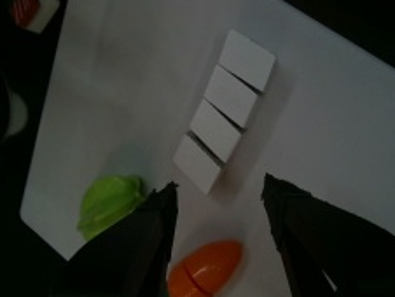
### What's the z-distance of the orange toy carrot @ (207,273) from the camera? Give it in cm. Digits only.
23.6

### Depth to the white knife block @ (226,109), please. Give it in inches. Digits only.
8.0

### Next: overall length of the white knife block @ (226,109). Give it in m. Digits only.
0.035

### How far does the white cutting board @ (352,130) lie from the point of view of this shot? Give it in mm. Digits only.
215

